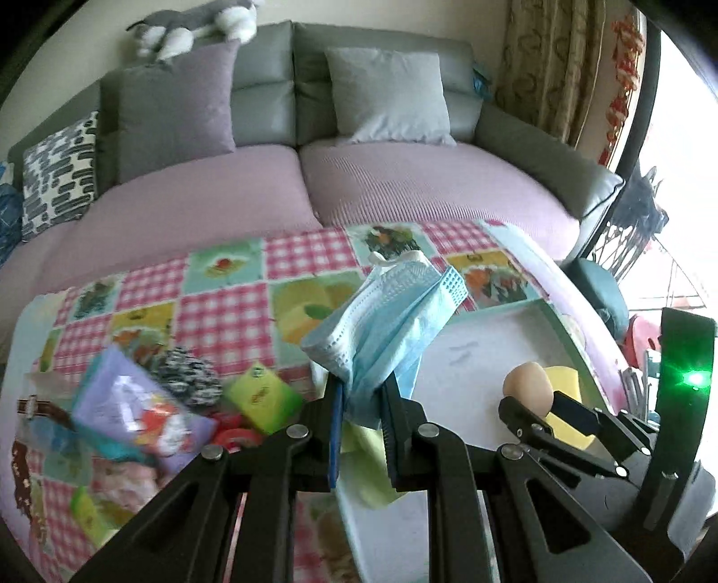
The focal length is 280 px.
The depth at point column 472, row 364 is 26.9 cm.
Measured from the camera, point column 453, row 123 is 85.4 cm away.
From the lens, point column 345, row 363 is about 11.0 cm away.
The distance separating point column 472, row 364 and point column 184, row 250 is roughly 44.5 cm.
Measured point to point, point column 455, row 464 and point column 345, row 363 are 6.1 cm apart.
Point column 408, row 284 sits 12.1 cm from the camera.
Weighing point column 374, row 541 against point column 184, row 250 for camera distance, the nearer is point column 374, row 541.
The distance from the camera to point column 455, row 464 is 6.0 cm.
